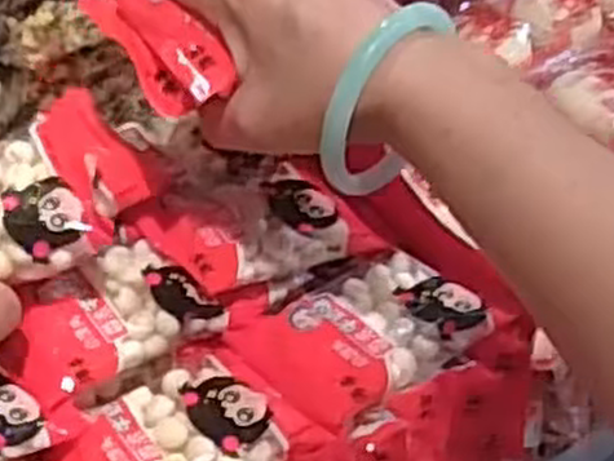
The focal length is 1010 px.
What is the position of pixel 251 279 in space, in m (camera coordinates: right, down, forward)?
(-0.026, 0.023, 0.475)

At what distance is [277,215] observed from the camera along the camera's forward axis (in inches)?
19.54

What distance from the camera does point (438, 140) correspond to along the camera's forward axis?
0.357 meters

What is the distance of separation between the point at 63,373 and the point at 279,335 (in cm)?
10.0

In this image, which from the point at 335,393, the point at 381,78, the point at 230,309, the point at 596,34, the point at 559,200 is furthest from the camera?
the point at 596,34

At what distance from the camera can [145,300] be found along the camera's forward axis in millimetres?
461

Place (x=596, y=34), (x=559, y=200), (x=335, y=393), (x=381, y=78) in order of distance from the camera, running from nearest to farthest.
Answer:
(x=559, y=200), (x=381, y=78), (x=335, y=393), (x=596, y=34)

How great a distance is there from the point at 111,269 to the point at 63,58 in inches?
4.52

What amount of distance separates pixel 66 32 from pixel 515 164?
25.3 cm

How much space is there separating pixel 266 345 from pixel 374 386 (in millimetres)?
55

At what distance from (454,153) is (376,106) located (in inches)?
1.44

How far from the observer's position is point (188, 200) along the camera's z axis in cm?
49.4

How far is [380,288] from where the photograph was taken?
0.486 meters

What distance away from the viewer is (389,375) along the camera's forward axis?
0.447 meters

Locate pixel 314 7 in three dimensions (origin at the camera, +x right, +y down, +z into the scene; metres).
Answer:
(0.002, -0.083, 0.390)

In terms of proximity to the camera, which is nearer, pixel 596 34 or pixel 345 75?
pixel 345 75

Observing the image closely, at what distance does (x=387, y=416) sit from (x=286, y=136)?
0.131 meters

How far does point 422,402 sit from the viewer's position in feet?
1.470

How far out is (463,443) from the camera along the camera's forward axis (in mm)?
478

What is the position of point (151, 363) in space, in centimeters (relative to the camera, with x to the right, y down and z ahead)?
(-7.3, 6.2, 46.9)

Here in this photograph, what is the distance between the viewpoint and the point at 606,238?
1.081 feet
